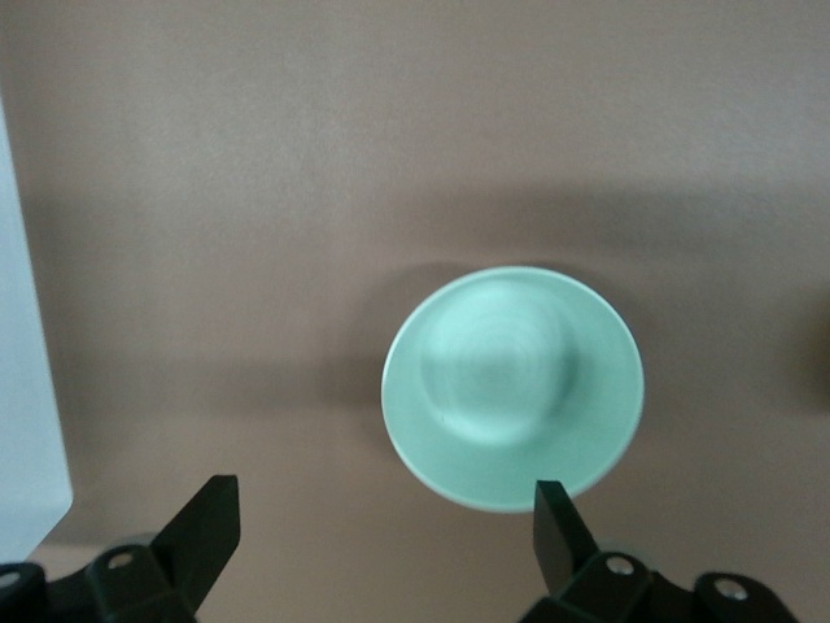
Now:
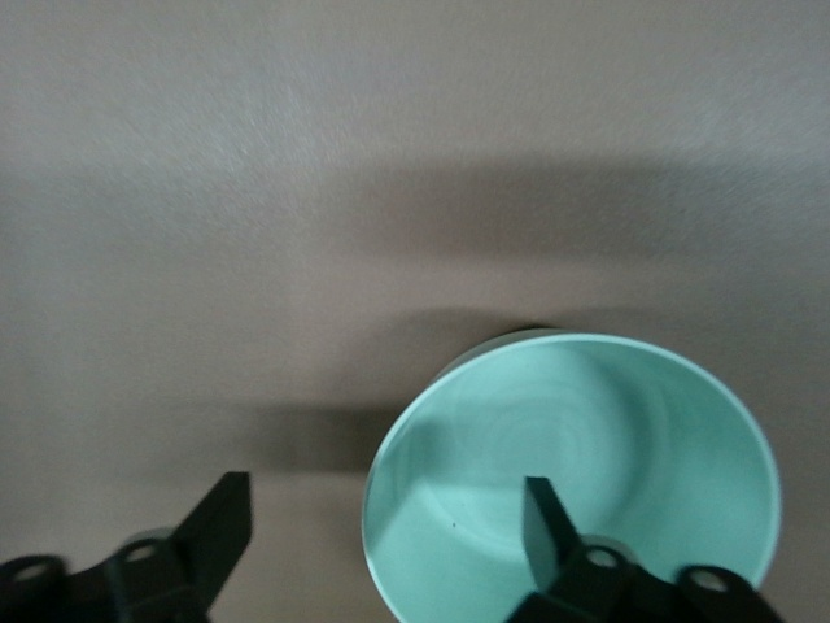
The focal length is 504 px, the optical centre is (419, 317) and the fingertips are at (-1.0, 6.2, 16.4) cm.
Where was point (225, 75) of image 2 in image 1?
[290, 107]
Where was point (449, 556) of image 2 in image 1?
[442, 438]
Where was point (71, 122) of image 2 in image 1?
[187, 138]
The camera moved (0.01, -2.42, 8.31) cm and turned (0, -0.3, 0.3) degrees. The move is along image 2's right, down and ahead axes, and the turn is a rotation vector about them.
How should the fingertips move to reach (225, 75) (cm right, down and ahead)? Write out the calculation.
Same point in image 1: (290, 107)
Lens distortion: small
Without the rotation = (290, 107) rotated by (0, 0.3, -0.3) degrees = (292, 108)
Shift in x = 292 - 225 = 67 px
Pixels from centre = 292 - 419 = -127 px
Depth = (focal length * move right - pixels from centre * move ahead) / shift = (504 * 0.01 - (-127) * 8.31) / 67 = (5.04 - (-1055.37)) / 67 = 1060.41 / 67 = 15.8 cm
Right of the camera = (x - centre x) * depth / focal length = (225 - 419) * 15.8 / 504 = -6.1 cm
Down from the camera = (y - centre y) * depth / focal length = (75 - 317) * 15.8 / 504 = -7.6 cm
From the fingertips = (right, down, depth) - fingertips = (-6.1, -7.6, 15.8) - (-1.0, 6.2, 16.4) = (-5.1, -13.8, -0.6) cm
Is that point where the fingertips would close? no
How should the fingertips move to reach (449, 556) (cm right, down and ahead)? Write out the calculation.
Same point in image 1: (442, 438)
Lens distortion: small
Without the rotation = (442, 438) rotated by (0, 0.3, -0.3) degrees = (445, 438)
Shift in y = 438 - 556 = -118 px
Pixels from centre = 438 - 317 = 121 px
Depth = (focal length * move down - pixels from centre * move ahead) / shift = (504 * (-2.42) - 121 * 8.31) / (-118) = (-1219.68 - 1005.51) / (-118) = -2225.19 / (-118) = 18.9 cm
Right of the camera = (x - centre x) * depth / focal length = (449 - 419) * 18.9 / 504 = 1.1 cm
Down from the camera = (y - centre y) * depth / focal length = (556 - 317) * 18.9 / 504 = 9.0 cm
From the fingertips = (right, down, depth) - fingertips = (1.1, 9.0, 18.9) - (-1.0, 6.2, 16.4) = (2.1, 2.8, 2.5) cm
Is that point where the fingertips would close? no
